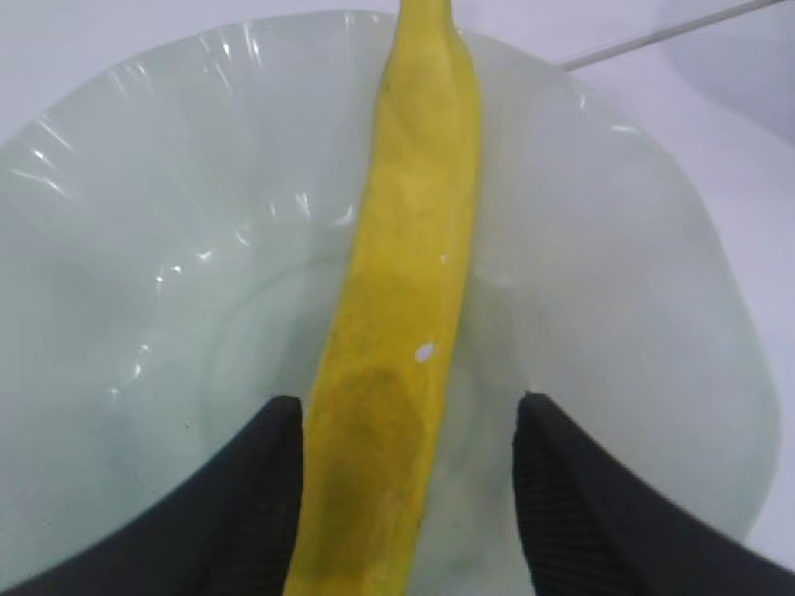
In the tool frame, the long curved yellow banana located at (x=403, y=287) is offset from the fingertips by 1 mm left, 9 mm up and 57 mm forward.
